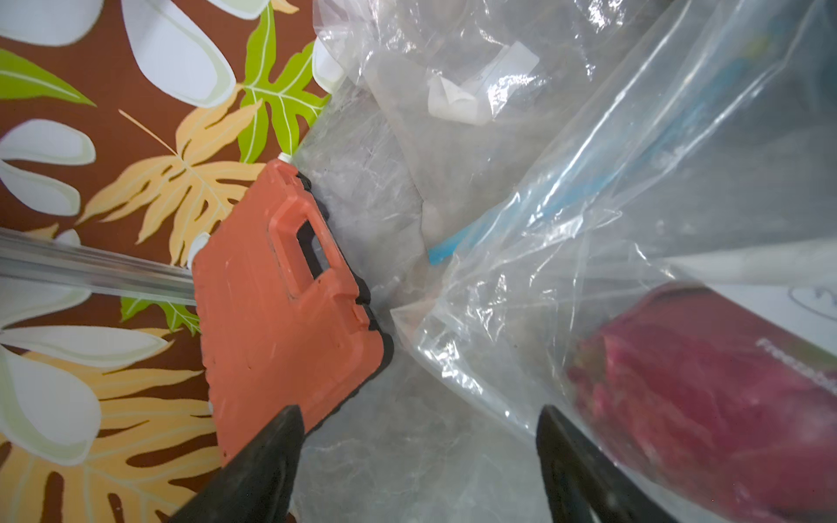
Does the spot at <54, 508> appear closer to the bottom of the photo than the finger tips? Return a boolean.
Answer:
True.
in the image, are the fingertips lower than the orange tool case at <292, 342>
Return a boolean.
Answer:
True.
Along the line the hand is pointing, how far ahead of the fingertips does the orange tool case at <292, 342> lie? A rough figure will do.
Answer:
That'd be 0.14 m.
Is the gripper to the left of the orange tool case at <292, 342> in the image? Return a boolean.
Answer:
False
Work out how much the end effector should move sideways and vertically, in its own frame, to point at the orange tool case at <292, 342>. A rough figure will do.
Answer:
It's 0.11 m left and 0.09 m down.
